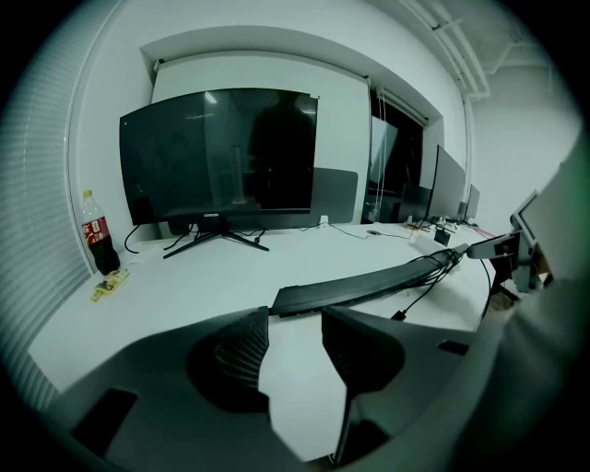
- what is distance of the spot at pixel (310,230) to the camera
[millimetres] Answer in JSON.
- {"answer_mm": 591}
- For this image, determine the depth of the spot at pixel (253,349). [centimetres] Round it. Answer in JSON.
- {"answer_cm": 7}
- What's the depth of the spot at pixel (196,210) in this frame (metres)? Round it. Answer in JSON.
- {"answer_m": 0.37}
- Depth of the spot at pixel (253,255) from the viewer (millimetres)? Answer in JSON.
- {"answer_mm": 380}
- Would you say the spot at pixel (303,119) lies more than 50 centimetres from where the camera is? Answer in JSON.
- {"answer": false}
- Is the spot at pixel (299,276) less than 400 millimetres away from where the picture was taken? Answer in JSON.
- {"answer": true}
